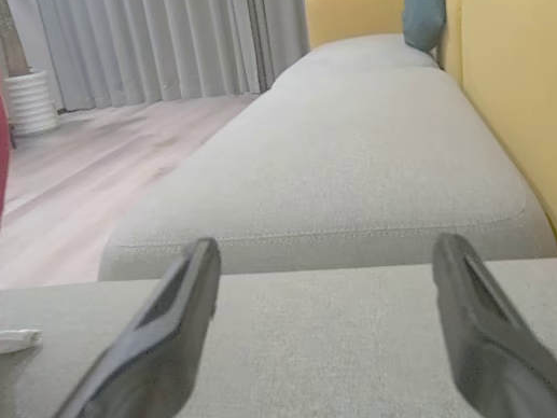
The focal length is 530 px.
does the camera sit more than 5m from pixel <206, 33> no
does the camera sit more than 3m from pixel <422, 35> no
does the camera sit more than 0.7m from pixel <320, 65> yes
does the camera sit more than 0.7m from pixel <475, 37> yes
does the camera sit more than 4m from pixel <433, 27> no
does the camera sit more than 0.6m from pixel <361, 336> no
